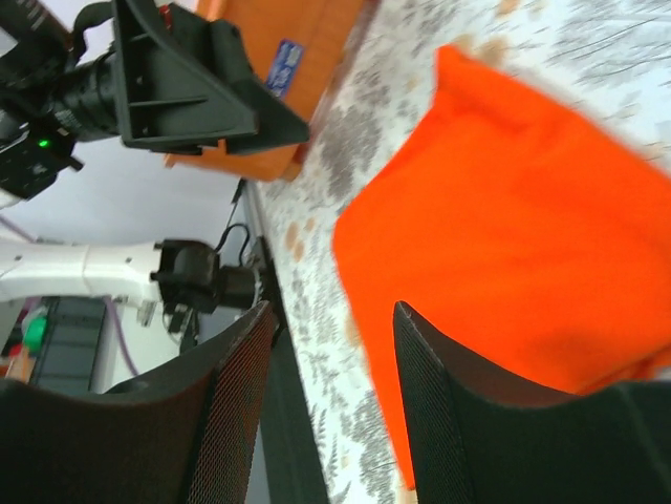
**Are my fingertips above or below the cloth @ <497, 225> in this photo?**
Below

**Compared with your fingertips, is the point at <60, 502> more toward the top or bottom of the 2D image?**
Bottom

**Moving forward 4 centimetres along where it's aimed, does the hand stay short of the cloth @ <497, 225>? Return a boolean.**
True

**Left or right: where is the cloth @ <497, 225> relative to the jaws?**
Right!

